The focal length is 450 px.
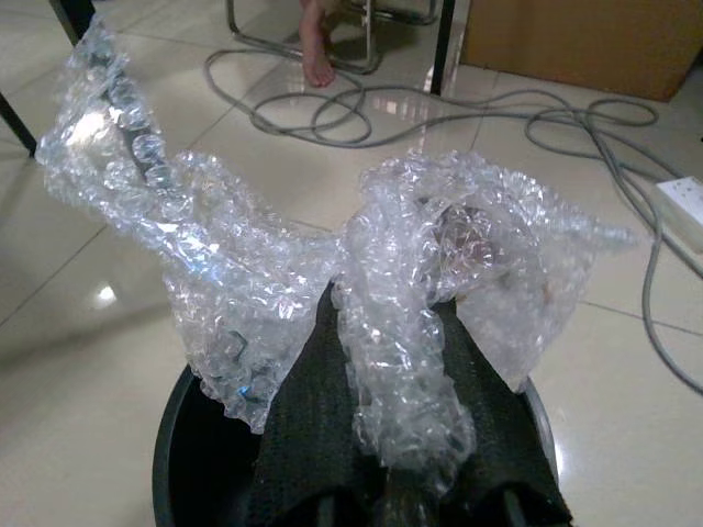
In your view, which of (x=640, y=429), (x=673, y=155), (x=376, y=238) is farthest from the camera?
(x=673, y=155)

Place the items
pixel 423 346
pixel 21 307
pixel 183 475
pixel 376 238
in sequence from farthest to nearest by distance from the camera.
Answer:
pixel 21 307, pixel 183 475, pixel 376 238, pixel 423 346

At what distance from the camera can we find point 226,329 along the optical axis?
0.123m

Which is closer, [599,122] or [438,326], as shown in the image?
[438,326]

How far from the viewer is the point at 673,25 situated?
912mm

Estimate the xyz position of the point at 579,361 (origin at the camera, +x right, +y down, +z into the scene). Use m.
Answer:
(0.308, 0.139, 0.603)

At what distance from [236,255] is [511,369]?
0.086 metres

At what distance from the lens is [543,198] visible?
12.1cm

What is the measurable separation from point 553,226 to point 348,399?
85 mm

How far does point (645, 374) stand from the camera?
591 mm

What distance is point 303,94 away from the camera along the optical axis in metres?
1.064

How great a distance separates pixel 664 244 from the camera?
747 mm

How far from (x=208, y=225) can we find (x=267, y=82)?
3.543 feet

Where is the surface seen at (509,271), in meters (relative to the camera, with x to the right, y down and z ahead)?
(0.038, 0.003, 0.107)

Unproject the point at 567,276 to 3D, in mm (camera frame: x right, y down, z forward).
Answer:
(60, 5, 123)

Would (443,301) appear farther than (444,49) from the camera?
No

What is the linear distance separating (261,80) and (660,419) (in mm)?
1049

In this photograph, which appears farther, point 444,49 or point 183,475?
point 444,49

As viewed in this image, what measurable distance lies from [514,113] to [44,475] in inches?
40.93

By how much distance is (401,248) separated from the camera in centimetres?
8.8

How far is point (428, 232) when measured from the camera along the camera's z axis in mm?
93

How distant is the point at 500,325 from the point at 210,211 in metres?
0.089

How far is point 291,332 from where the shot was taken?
4.54 inches
